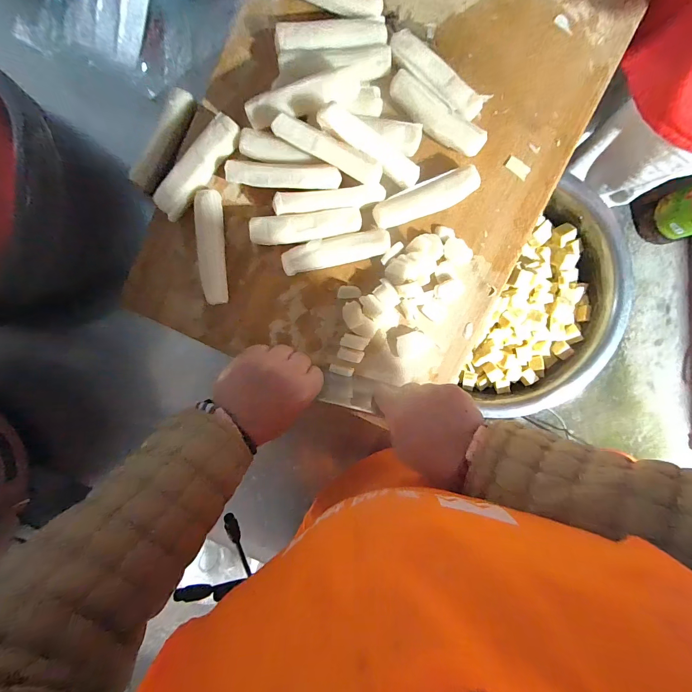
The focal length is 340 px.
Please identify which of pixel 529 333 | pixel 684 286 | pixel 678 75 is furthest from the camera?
pixel 684 286

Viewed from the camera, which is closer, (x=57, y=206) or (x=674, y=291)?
(x=57, y=206)

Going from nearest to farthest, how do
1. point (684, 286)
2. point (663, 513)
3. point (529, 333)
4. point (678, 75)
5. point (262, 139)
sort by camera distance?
1. point (663, 513)
2. point (262, 139)
3. point (678, 75)
4. point (529, 333)
5. point (684, 286)

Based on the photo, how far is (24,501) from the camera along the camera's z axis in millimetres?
449

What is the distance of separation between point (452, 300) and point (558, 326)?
386 millimetres

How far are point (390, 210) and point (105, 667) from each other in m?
0.461

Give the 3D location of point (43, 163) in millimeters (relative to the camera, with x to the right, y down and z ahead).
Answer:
(-332, -200, 375)

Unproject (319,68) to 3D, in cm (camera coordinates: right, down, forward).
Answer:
(-3.0, -31.7, 39.1)

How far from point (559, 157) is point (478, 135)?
0.115 m

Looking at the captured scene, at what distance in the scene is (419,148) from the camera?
1.336 ft

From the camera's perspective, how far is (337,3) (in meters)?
0.389

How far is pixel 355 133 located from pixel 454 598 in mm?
407

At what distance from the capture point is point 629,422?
120.0 cm

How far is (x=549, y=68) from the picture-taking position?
41.1 cm

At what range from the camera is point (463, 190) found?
40.6cm

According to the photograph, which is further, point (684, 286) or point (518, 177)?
point (684, 286)

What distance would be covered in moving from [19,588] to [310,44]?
0.543 metres

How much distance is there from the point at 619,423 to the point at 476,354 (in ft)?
2.932

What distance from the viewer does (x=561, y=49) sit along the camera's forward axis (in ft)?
1.340

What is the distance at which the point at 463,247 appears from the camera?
16.63 inches

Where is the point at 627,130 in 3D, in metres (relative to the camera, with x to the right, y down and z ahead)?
(0.493, -0.377, 0.598)

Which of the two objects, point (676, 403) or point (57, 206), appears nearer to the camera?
point (57, 206)

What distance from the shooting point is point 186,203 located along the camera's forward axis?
0.407 meters
